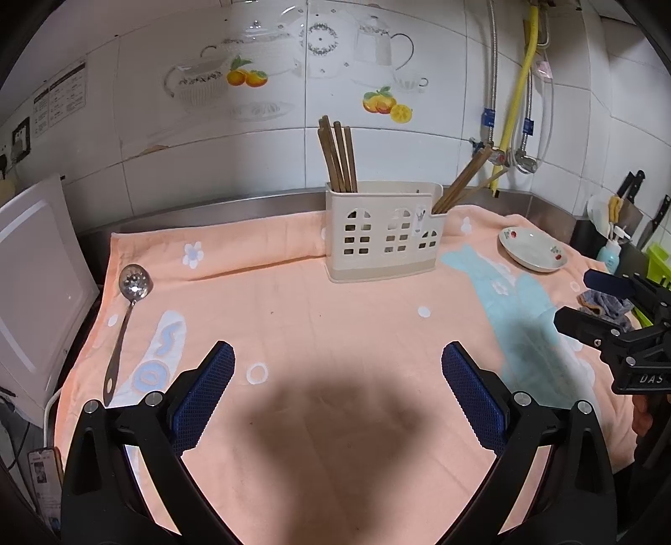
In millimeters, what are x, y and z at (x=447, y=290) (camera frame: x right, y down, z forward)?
(175, 31, 387)

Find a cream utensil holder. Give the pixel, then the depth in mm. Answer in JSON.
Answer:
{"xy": [384, 233], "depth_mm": 363}

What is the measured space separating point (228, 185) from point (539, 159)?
0.788m

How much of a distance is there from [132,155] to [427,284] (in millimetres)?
542

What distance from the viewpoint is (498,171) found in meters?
0.503

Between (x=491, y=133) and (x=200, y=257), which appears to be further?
(x=491, y=133)

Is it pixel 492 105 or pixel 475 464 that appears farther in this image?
pixel 492 105

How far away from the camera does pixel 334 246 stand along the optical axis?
0.366 m

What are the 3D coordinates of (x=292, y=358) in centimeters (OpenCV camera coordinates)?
(-5.1, 9.8, 27.5)

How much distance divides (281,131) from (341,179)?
159 millimetres

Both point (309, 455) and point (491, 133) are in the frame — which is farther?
point (491, 133)

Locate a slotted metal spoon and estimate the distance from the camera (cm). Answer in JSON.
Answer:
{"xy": [126, 319], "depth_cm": 29.7}

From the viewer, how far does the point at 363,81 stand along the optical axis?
0.348 metres

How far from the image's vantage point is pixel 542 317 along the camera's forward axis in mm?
321

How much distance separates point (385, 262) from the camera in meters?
0.393

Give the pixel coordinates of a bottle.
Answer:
[610,254]

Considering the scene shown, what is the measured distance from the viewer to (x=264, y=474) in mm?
162

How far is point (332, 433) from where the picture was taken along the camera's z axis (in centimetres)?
20.2

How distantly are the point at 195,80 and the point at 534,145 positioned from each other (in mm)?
800

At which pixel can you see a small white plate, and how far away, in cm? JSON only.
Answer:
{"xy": [533, 250], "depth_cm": 48.9}

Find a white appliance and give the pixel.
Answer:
(29, 285)

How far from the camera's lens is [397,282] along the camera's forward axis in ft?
1.318
